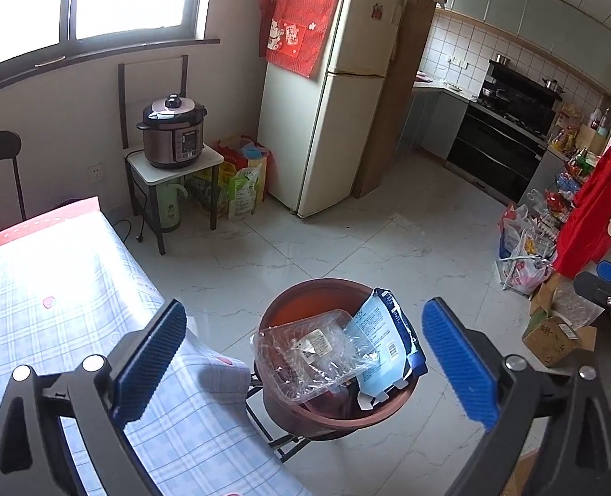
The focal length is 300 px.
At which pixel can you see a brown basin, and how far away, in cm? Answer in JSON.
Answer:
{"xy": [305, 289], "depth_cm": 49.1}

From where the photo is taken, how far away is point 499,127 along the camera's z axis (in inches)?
87.74

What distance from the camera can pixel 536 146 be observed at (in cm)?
204.4

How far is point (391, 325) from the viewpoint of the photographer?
1.441 feet

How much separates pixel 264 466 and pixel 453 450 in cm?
108.9

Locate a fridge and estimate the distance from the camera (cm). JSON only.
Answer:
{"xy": [329, 103], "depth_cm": 125.4}

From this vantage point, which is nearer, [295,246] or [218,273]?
[218,273]

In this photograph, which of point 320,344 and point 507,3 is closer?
point 320,344

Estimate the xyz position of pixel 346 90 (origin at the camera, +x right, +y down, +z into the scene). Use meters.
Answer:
(0.197, -0.749, 1.267)

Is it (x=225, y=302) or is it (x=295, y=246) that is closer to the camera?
(x=225, y=302)

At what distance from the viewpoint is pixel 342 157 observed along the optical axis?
1.627 metres

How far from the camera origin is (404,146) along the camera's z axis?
2670mm

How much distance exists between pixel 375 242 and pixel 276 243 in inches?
23.01

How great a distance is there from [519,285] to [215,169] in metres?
1.951

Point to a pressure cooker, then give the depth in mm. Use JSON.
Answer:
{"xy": [173, 130], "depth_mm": 997}

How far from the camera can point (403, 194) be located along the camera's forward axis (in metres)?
2.213

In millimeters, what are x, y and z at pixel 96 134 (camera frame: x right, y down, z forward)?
(-980, -501, 1052)

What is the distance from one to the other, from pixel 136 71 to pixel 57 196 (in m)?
0.714

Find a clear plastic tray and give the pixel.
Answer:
[310,358]

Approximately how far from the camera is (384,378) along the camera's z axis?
407 millimetres

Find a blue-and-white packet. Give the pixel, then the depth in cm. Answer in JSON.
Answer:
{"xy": [381, 344], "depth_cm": 44.2}

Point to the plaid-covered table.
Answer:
(17,320)

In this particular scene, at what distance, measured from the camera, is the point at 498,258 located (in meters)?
1.837
